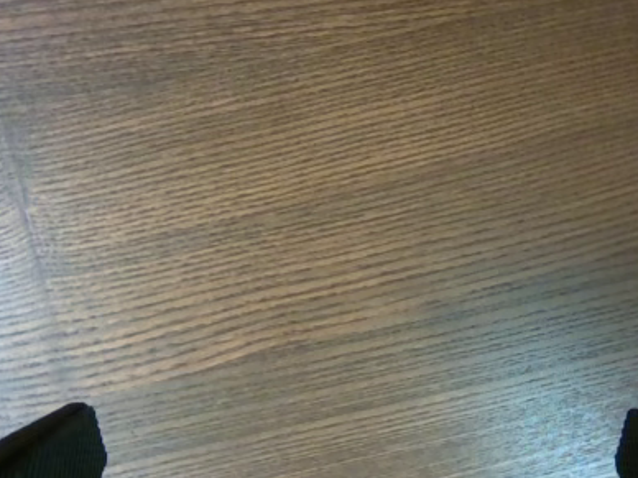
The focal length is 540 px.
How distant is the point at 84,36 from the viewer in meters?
0.19

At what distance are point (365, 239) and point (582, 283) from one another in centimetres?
9.0

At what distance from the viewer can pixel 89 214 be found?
0.19 metres

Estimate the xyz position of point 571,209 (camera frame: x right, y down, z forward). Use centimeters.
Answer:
(9.9, -1.2, 20.1)

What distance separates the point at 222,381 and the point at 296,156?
0.09 meters

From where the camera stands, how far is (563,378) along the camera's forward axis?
0.21m

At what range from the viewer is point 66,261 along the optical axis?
0.634 ft

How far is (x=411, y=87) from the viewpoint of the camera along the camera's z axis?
19.4 cm

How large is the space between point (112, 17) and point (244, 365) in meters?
0.13

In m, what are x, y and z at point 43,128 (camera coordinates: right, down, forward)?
(-0.093, -0.038, 0.189)

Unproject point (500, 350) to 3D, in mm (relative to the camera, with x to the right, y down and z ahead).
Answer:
(72, 44, 205)

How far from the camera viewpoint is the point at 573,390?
0.684 ft

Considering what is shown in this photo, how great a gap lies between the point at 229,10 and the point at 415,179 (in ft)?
0.29

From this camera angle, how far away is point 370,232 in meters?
0.20

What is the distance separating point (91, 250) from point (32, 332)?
0.04 m

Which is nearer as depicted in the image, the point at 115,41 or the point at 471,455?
the point at 115,41

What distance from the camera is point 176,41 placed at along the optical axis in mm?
188

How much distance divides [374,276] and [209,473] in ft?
0.32

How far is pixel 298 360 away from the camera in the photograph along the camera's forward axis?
201 mm
